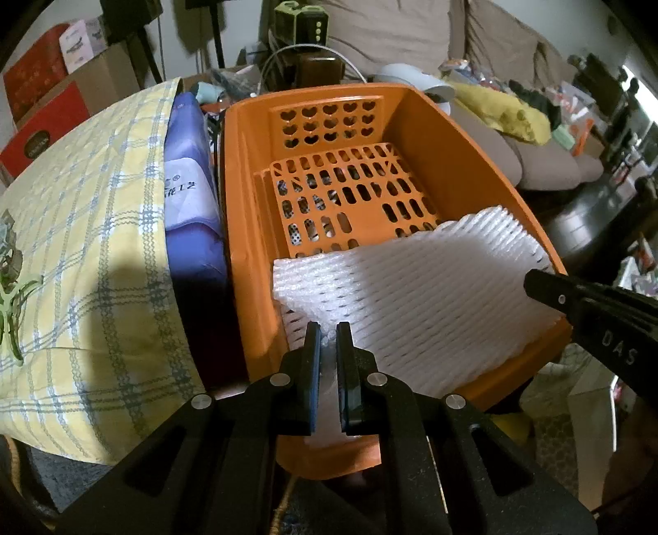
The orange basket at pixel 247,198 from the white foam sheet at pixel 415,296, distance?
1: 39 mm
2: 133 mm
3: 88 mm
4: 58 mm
2
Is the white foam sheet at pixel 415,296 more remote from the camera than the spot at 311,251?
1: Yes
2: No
2
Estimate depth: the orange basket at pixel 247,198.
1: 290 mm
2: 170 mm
2
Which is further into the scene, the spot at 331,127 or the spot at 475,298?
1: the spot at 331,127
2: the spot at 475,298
1
